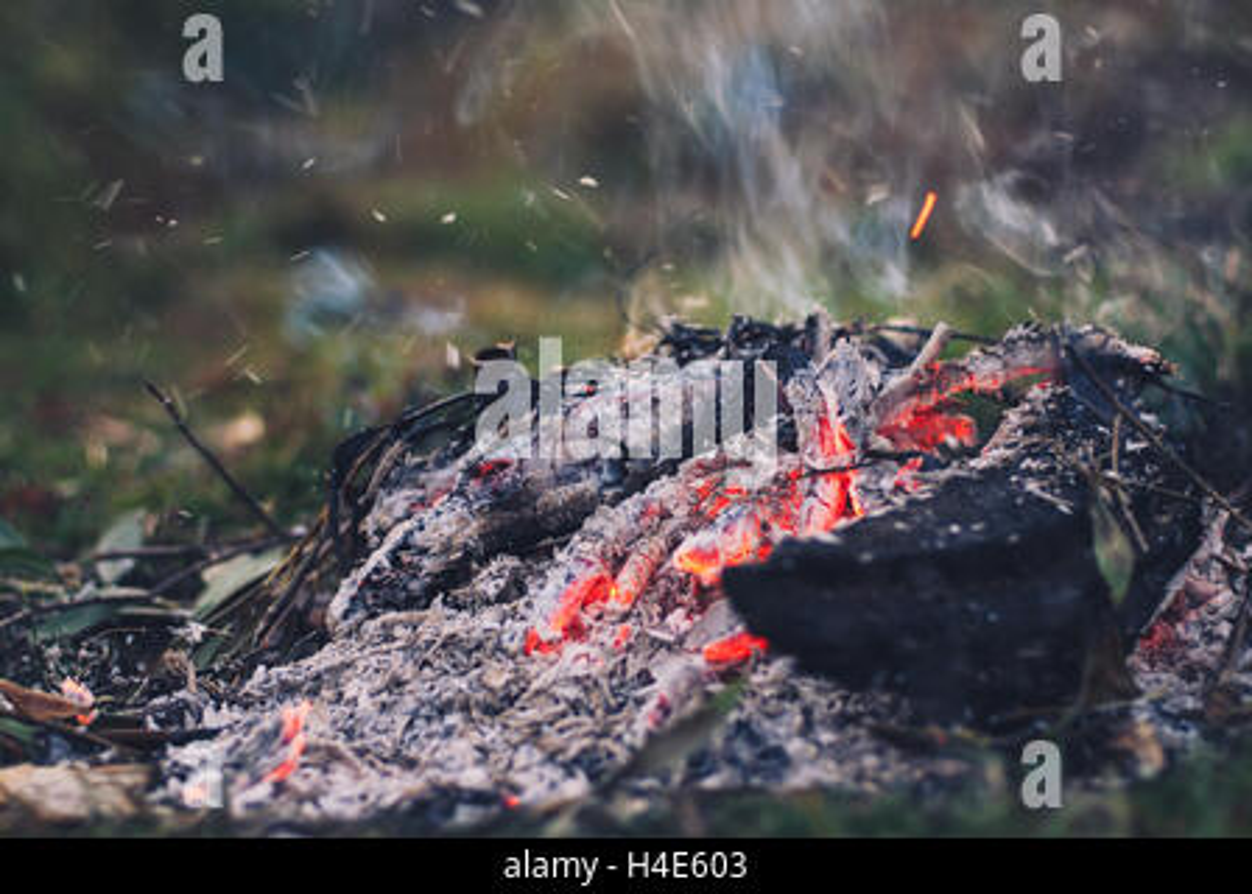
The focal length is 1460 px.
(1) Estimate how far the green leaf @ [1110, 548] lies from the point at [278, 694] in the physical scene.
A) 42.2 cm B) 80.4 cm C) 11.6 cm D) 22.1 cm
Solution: A
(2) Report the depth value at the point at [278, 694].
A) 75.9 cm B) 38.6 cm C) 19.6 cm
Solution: A
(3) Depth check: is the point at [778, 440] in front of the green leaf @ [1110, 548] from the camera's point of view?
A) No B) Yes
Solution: A
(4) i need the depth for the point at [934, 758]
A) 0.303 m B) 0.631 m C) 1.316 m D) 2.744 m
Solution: B
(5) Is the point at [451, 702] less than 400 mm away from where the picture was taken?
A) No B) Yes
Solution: A
